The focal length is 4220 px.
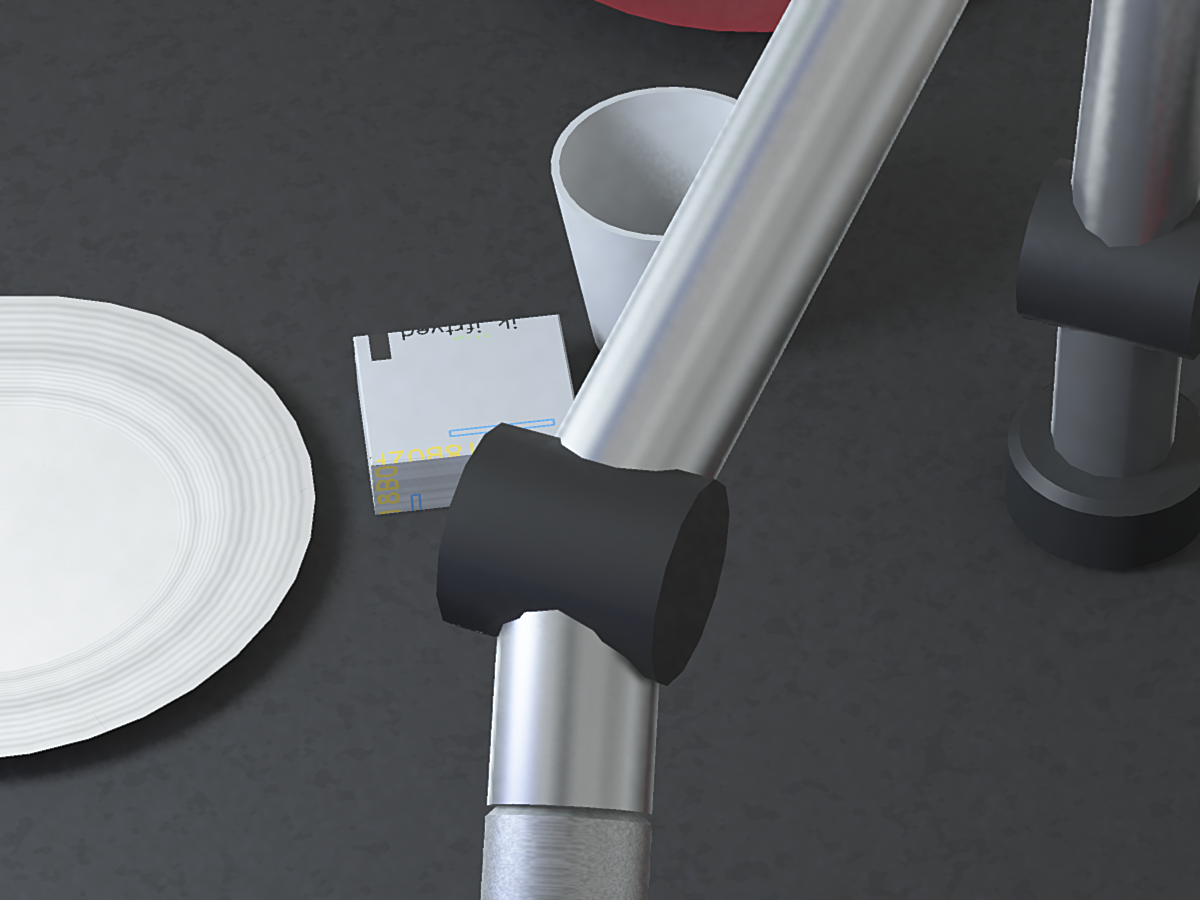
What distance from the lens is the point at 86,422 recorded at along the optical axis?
1.61 meters

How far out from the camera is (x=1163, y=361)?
58.99 inches

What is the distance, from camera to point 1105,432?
4.978ft

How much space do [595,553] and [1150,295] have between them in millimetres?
394

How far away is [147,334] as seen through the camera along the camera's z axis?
5.354 feet

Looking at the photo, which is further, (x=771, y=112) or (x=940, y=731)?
(x=940, y=731)

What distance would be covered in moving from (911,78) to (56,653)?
47.4cm

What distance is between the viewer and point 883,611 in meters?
1.53

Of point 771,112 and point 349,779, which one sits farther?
point 349,779

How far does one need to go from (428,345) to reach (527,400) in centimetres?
4.9

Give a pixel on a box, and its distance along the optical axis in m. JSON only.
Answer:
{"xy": [453, 400], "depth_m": 1.581}

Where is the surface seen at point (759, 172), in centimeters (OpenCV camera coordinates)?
(4.4, -7.7, 116.8)

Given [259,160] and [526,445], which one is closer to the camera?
[526,445]

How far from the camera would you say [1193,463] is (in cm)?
153.6

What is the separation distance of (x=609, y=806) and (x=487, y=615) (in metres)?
0.06

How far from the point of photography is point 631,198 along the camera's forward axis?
1.64 metres

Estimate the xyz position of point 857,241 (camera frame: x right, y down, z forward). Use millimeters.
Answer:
(103, -83, 1681)

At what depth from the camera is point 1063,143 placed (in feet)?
5.64
